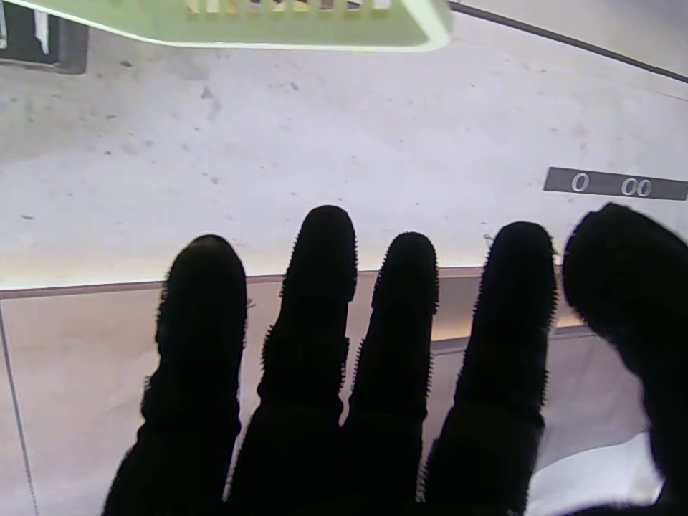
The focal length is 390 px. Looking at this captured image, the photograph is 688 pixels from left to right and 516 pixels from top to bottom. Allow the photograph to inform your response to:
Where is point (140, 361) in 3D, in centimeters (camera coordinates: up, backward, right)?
(-11.8, -45.9, -23.1)

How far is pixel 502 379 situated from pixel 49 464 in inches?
21.63

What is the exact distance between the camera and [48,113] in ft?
1.189

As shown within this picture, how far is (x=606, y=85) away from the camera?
0.574 m

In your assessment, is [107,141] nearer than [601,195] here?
Yes

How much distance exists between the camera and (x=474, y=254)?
1.892 ft

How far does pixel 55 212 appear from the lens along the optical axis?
0.390m

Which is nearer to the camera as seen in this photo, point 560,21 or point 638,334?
point 638,334

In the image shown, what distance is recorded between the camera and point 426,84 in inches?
18.28

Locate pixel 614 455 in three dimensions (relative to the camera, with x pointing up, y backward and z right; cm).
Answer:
(-48.0, -91.1, 65.9)

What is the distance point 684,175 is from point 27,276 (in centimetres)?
102.4

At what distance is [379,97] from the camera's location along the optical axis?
1.476 feet

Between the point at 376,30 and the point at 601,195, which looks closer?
the point at 376,30

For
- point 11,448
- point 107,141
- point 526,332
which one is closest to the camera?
point 526,332

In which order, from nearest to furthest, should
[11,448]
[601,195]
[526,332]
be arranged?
[526,332], [11,448], [601,195]

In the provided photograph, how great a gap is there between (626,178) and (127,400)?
82.6cm

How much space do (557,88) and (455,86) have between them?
180 millimetres

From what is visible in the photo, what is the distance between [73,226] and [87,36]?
17.5 centimetres

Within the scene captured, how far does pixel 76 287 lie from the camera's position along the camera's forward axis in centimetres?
41.7

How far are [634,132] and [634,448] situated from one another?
2.600ft

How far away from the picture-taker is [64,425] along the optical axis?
0.444 metres

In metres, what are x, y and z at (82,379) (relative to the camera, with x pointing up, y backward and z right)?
(-0.132, -0.438, -0.282)

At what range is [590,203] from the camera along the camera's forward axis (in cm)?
63.8
